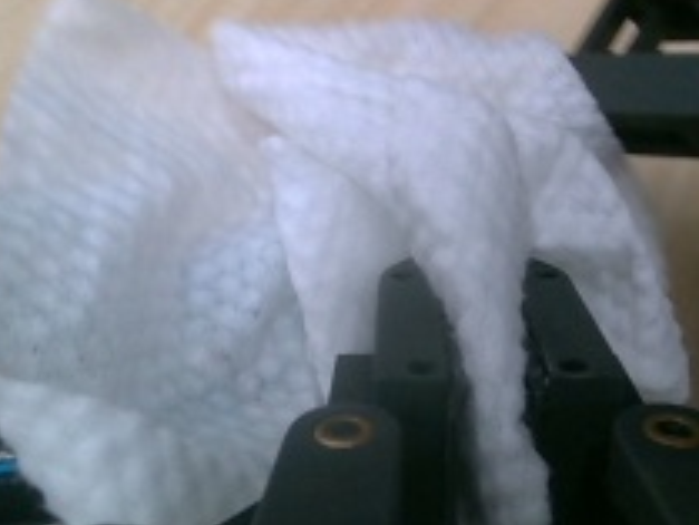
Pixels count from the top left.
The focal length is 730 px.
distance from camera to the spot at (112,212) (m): 0.104
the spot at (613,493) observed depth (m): 0.068
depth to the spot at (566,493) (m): 0.074
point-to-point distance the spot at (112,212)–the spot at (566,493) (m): 0.071
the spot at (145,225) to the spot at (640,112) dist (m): 0.071
